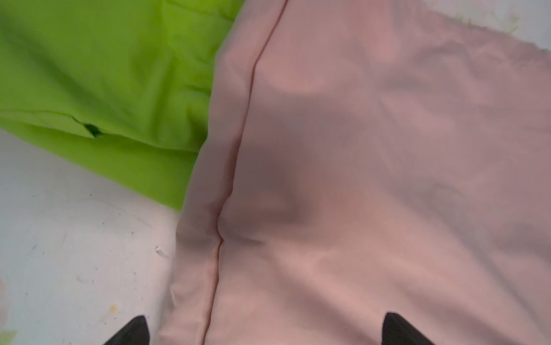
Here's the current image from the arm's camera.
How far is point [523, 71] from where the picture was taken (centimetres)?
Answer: around 21.6 centimeters
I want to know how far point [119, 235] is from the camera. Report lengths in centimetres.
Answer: around 15.6 centimeters
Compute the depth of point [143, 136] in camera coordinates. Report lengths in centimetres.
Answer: around 13.4 centimeters
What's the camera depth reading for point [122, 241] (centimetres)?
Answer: around 15.6 centimeters
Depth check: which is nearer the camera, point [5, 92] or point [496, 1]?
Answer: point [5, 92]
